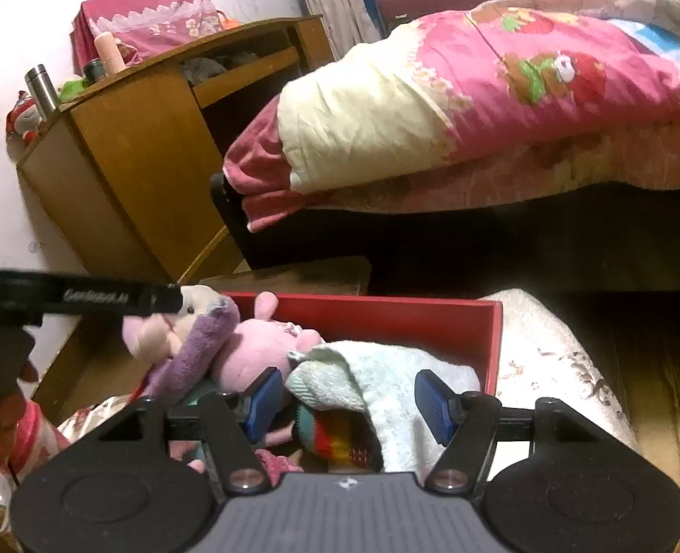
In terms of distance to the camera, between point (299, 349) and point (196, 105) the larger belongs to point (196, 105).
The distance between the lens and point (536, 396) is 22 centimetres.
In the real scene, point (69, 380) and point (196, 105) are separated by 91 centimetres, point to point.
